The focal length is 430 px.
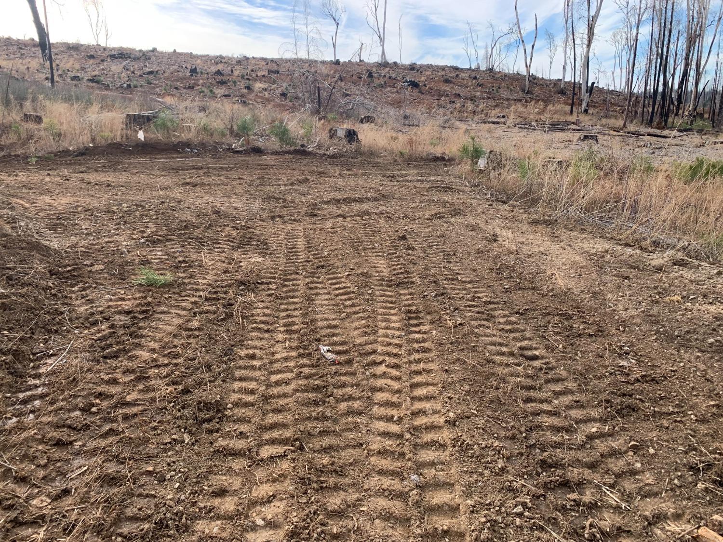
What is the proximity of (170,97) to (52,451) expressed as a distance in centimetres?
2184

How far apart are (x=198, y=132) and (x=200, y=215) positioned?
7117mm

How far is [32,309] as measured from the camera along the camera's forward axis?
9.78 ft

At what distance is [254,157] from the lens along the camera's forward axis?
10.4 metres

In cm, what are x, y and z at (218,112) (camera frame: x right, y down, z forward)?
(-495, -546, 1479)

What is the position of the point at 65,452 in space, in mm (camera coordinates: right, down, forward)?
(-1391, 853, 2012)

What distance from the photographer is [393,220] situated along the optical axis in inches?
232

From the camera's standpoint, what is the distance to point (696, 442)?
223 centimetres

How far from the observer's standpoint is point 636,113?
2620cm

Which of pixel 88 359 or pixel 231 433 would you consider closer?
pixel 231 433

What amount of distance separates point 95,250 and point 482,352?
144 inches

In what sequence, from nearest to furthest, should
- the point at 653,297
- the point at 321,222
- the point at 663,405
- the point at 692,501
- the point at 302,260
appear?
the point at 692,501 → the point at 663,405 → the point at 653,297 → the point at 302,260 → the point at 321,222

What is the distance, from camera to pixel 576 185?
641 cm

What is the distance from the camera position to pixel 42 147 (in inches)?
364

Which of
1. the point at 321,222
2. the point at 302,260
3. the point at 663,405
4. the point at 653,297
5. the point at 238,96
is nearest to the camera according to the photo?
the point at 663,405

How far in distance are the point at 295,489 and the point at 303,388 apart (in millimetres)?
708

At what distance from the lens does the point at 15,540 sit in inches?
63.4

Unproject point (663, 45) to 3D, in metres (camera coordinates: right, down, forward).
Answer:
(16.23, -12.13, 23.03)

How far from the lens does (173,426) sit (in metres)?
2.21

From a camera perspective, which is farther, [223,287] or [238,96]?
[238,96]

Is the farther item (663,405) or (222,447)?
(663,405)

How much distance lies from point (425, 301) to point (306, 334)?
111cm

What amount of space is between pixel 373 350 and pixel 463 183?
6.13 metres
